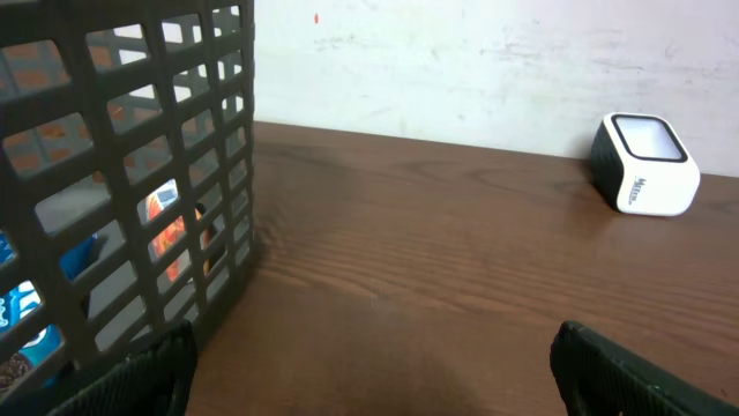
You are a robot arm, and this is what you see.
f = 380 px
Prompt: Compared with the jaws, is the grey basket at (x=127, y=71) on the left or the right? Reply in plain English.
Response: Hmm, left.

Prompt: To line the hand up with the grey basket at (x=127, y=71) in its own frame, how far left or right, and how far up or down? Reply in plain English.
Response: You'd move 9.2 cm to the left and 5.7 cm up.

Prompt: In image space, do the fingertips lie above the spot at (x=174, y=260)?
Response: No.

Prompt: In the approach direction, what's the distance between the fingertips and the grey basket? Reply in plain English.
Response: Around 7.9 cm to go.

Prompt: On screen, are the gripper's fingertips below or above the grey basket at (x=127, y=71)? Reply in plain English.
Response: In the camera image, the gripper's fingertips are below the grey basket at (x=127, y=71).

